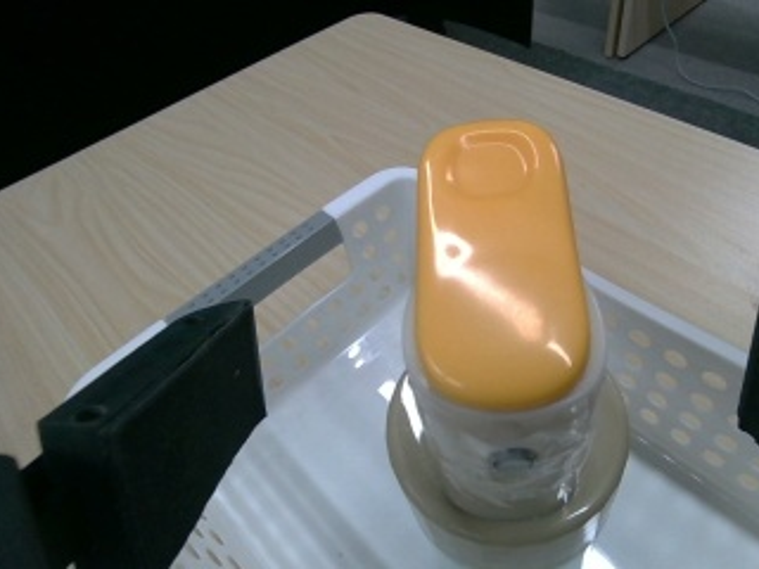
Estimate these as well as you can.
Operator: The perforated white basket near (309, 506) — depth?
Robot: 222 mm
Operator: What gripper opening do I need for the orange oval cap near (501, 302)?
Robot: 25 mm
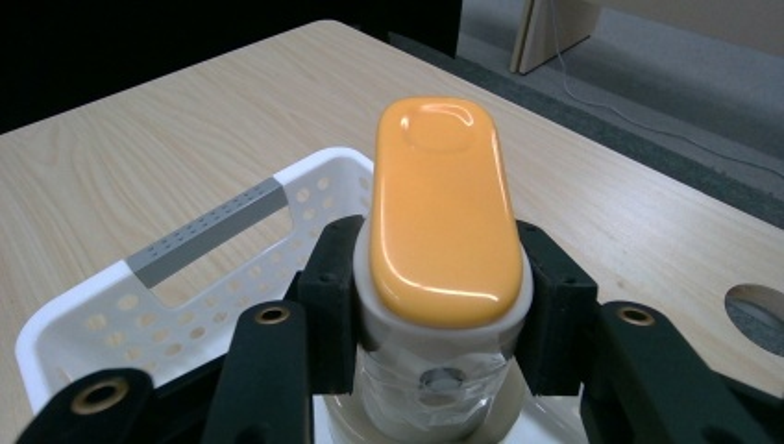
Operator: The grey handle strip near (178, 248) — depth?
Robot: 187 mm
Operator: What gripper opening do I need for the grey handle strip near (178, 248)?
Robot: 16 mm
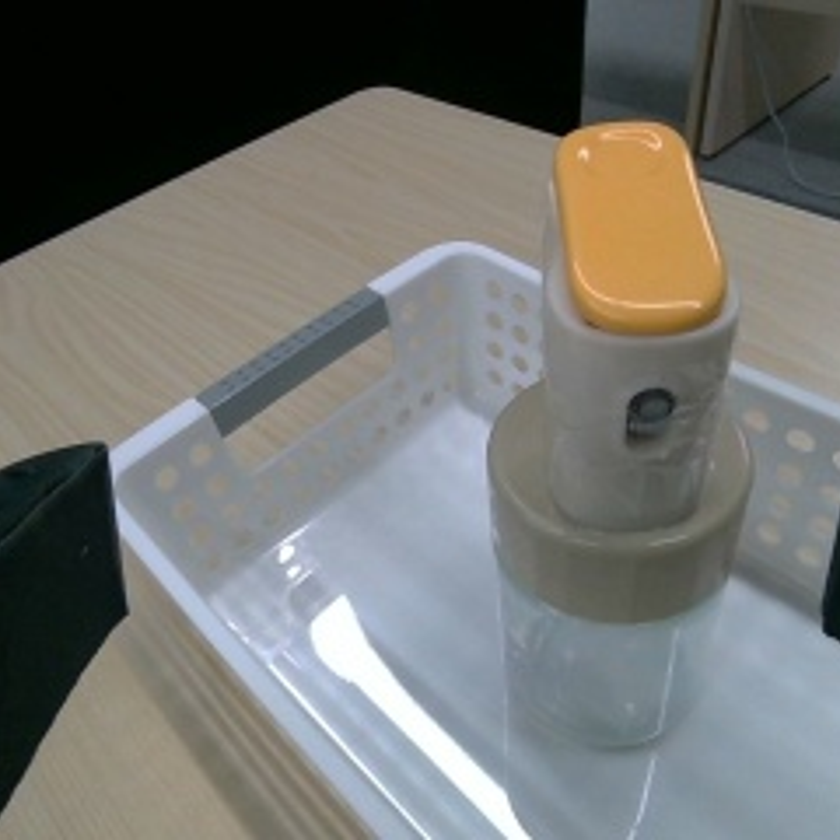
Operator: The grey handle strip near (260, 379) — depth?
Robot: 263 mm
